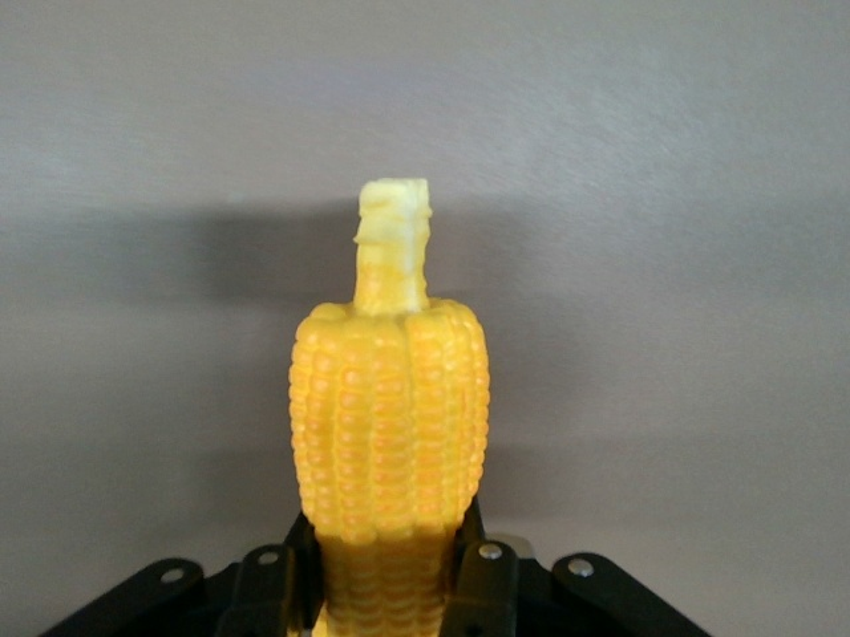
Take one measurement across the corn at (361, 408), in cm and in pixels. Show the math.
Actual size ≈ 4.8 cm
Endpoints: (290, 408), (486, 408)
Size in pixels = 486 - 290 = 196 px
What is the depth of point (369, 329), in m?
0.12
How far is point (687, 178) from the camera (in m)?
0.16
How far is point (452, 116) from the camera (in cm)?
15.7
